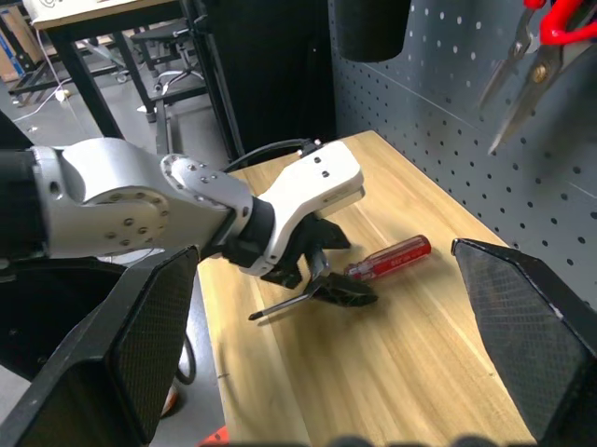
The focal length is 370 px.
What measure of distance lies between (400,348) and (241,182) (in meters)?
0.178

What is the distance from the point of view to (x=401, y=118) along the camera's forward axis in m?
0.460

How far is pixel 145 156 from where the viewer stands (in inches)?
8.76

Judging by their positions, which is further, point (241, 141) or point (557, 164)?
point (241, 141)

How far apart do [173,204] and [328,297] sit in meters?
0.148

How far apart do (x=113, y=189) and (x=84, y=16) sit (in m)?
1.085

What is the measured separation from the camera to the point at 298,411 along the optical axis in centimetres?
26.2

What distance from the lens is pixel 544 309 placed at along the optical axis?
0.221ft

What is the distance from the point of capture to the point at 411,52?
0.394m

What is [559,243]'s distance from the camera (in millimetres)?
287

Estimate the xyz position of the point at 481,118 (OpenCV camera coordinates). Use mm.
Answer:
(168, -94, 327)

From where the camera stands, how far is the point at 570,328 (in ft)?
0.202

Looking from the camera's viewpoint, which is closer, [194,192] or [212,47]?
[194,192]

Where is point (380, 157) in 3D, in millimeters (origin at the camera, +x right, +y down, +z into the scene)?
(115, -88, 493)

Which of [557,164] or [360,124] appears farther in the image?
[360,124]

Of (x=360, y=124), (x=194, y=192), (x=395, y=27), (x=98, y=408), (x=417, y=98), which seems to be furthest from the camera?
(x=360, y=124)

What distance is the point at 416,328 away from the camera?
296 mm

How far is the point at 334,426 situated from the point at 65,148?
0.793 feet

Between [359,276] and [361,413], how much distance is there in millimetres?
114

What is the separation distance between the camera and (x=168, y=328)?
8.1 cm

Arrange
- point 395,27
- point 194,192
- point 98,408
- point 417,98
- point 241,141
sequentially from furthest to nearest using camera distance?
1. point 241,141
2. point 417,98
3. point 395,27
4. point 194,192
5. point 98,408

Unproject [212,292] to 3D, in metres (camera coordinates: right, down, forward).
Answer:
(-0.079, 0.067, 0.355)

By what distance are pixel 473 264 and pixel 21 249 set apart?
202 millimetres
